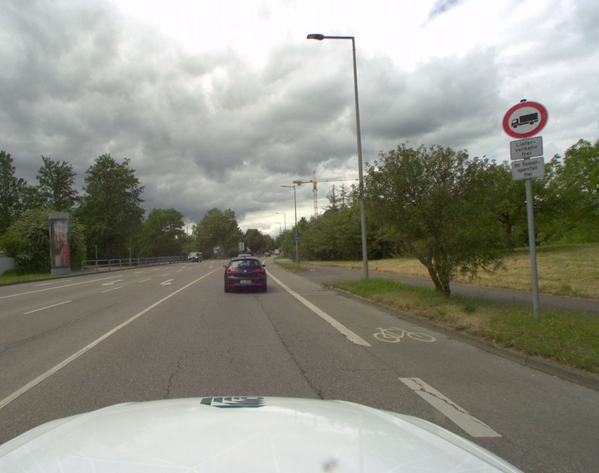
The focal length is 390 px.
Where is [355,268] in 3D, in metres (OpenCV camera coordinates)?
(3.83, 2.41, 30.24)

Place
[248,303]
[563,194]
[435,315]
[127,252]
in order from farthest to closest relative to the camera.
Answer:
[127,252]
[563,194]
[248,303]
[435,315]

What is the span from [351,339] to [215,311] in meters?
4.55

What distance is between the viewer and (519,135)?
7.22 metres

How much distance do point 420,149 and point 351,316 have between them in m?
4.08

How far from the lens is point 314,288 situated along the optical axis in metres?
17.1

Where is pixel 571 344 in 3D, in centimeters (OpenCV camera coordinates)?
(347, 142, 582)

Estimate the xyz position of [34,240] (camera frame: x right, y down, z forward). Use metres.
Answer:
(-22.95, 0.28, 29.70)

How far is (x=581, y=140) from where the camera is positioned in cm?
3401

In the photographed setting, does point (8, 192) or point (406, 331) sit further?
point (8, 192)

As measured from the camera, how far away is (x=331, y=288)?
1617 cm

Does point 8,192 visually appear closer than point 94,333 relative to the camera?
No

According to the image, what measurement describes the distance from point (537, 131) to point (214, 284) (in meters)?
15.2

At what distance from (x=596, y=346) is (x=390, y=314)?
177 inches

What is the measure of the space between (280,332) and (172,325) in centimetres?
242

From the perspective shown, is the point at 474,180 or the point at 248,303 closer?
the point at 474,180

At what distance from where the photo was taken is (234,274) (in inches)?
574

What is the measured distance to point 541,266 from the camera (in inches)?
660

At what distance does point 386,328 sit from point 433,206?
256 centimetres

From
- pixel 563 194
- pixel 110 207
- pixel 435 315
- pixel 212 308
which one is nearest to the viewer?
pixel 435 315

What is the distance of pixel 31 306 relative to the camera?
35.3ft

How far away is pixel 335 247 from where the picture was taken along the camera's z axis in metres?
45.2

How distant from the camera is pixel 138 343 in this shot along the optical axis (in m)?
6.35
